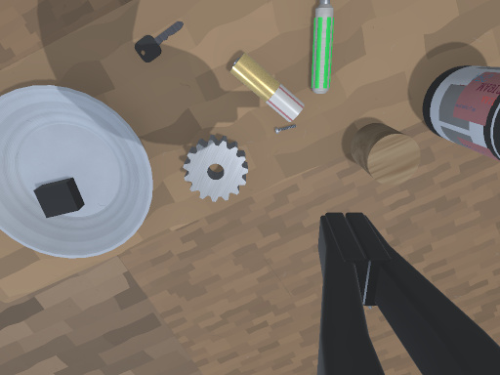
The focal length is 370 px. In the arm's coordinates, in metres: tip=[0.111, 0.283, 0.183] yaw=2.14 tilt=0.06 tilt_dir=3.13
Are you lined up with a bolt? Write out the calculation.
Bolt: pixel (285, 128)
Where the gripper would land: (285, 134)
Error right in the image ≈ -0.001 m
Error up in the image ≈ 0.006 m
Image right, in the arm's axes = (cos(yaw), sin(yaw)) = (cos(2.14), sin(2.14)) = (-0.539, 0.842)
Image up, in the arm's axes = (-sin(yaw), cos(yaw)) = (-0.842, -0.539)
Move = error right × image right + error up × image up = -0.001 × (-0.539, 0.842) + 0.006 × (-0.842, -0.539) = (-0.005, -0.004) m
New position = tip + move = (0.111, 0.283) + (-0.005, -0.004) = (0.106, 0.279) m
Length of the move = √((-0.005)² + (-0.004)²) = 0.006 m
Lined up (within 0.02 m)? 0.006 < 0.02, so yes
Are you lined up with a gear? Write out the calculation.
Gear: pixel (212, 178)
Where the gripper would land: (285, 134)
Error right in the image ≈ -0.070 m
Error up in the image ≈ -0.036 m
Image right, in the arm's axes = (cos(yaw), sin(yaw)) = (cos(2.14), sin(2.14)) = (-0.539, 0.842)
Image up, in the arm's axes = (-sin(yaw), cos(yaw)) = (-0.842, -0.539)
Move = error right × image right + error up × image up = -0.070 × (-0.539, 0.842) + (-0.036) × (-0.842, -0.539) = (0.068, -0.040) m
New position = tip + move = (0.111, 0.283) + (0.068, -0.040) = (0.179, 0.243) m
Length of the move = √(0.068² + (-0.040)²) = 0.079 m
Lined up (within 0.02 m)? 0.079 ≥ 0.02, so no
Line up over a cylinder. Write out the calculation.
Cylinder: pixel (385, 153)
Where the gripper would land: (285, 134)
Error right in the image ≈ 0.079 m
Error up in the image ≈ -0.007 m
Image right, in the arm's axes = (cos(yaw), sin(yaw)) = (cos(2.14), sin(2.14)) = (-0.539, 0.842)
Image up, in the arm's axes = (-sin(yaw), cos(yaw)) = (-0.842, -0.539)
Move = error right × image right + error up × image up = 0.079 × (-0.539, 0.842) + (-0.007) × (-0.842, -0.539) = (-0.037, 0.070) m
New position = tip + move = (0.111, 0.283) + (-0.037, 0.070) = (0.074, 0.353) m
Length of the move = √((-0.037)² + 0.070²) = 0.079 m
Lined up already (within 0.02 m)? 0.079 ≥ 0.02, so no
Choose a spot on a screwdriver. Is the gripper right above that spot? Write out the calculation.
Screwdriver: pixel (322, 47)
Where the gripper would land: (285, 134)
Error right in the image ≈ 0.027 m
Error up in the image ≈ 0.078 m
Image right, in the arm's axes = (cos(yaw), sin(yaw)) = (cos(2.14), sin(2.14)) = (-0.539, 0.842)
Image up, in the arm's axes = (-sin(yaw), cos(yaw)) = (-0.842, -0.539)
Move = error right × image right + error up × image up = 0.027 × (-0.539, 0.842) + 0.078 × (-0.842, -0.539) = (-0.080, -0.019) m
New position = tip + move = (0.111, 0.283) + (-0.080, -0.019) = (0.031, 0.264) m
Length of the move = √((-0.080)² + (-0.019)²) = 0.082 m
Lined up (within 0.02 m)? 0.082 ≥ 0.02, so no
